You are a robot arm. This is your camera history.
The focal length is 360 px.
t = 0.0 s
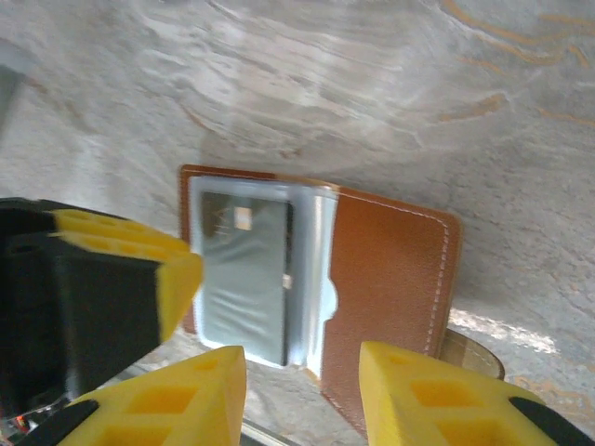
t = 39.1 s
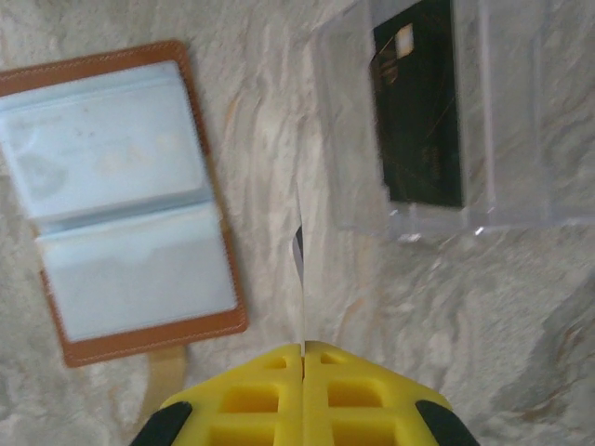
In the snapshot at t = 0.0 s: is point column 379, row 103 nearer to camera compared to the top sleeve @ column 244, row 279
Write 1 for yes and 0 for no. 1
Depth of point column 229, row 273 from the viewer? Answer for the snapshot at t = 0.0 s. 19.1 cm.
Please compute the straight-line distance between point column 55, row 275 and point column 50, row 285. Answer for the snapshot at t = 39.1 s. 0.7 cm.
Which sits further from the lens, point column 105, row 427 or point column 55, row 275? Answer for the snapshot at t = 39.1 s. Point column 105, row 427.
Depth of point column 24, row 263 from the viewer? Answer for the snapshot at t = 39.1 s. 20.2 cm.
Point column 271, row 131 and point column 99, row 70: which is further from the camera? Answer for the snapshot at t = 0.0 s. Point column 99, row 70.
